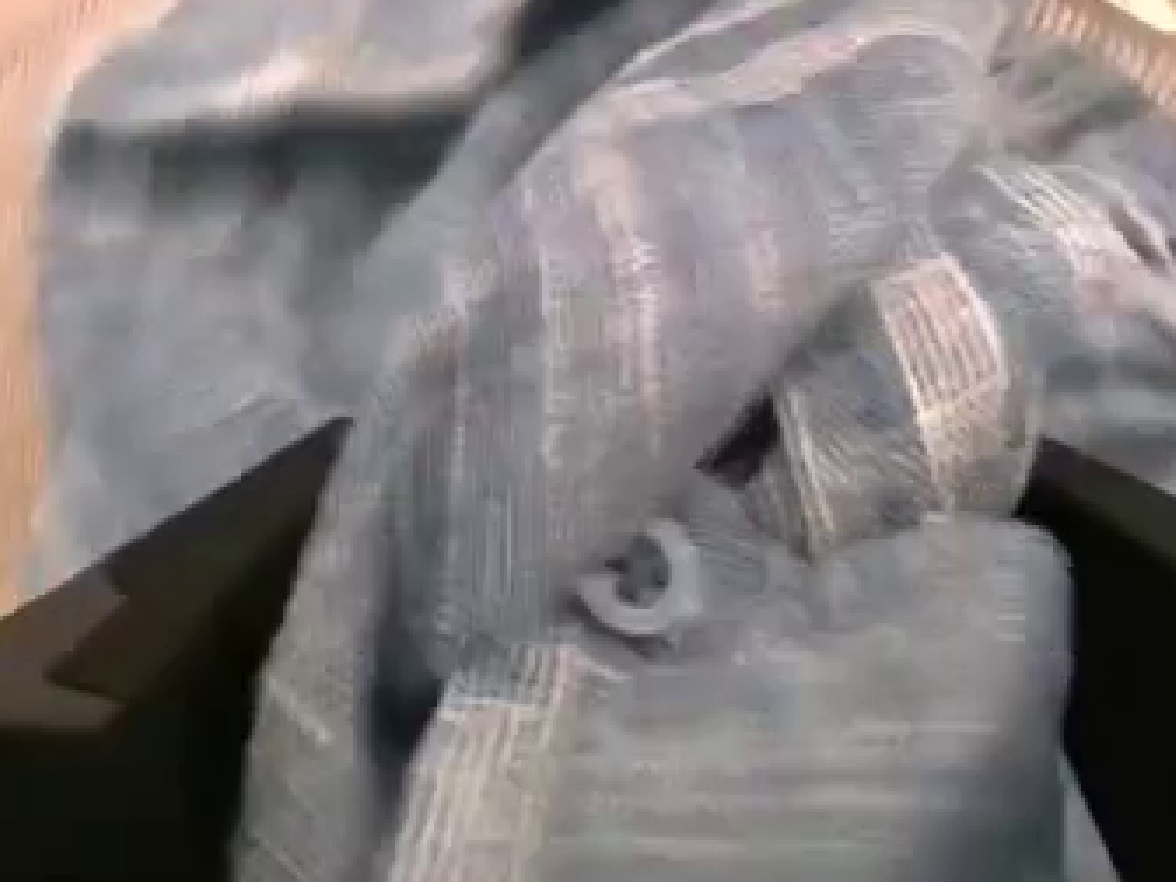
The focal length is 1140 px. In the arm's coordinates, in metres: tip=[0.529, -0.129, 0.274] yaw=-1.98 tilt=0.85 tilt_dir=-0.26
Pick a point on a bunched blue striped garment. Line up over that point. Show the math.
Bunched blue striped garment: pixel (722, 274)
Spot straight below the gripper: (692, 473)
Error right in the image ≈ 0.006 m
Error up in the image ≈ 0.007 m
Image right, in the arm's axes = (cos(yaw), sin(yaw)) = (cos(-1.98), sin(-1.98)) = (-0.398, -0.917)
Image up, in the arm's axes = (-sin(yaw), cos(yaw)) = (0.917, -0.398)
Move = error right × image right + error up × image up = 0.006 × (-0.398, -0.917) + 0.007 × (0.917, -0.398) = (0.004, -0.008) m
Goal = tip + move = (0.529, -0.129) + (0.004, -0.008) = (0.533, -0.137) m
Length of the move = √(0.004² + (-0.008)²) = 0.009 m
Already lined up (within 0.02 m)? 0.009 < 0.02, so yes
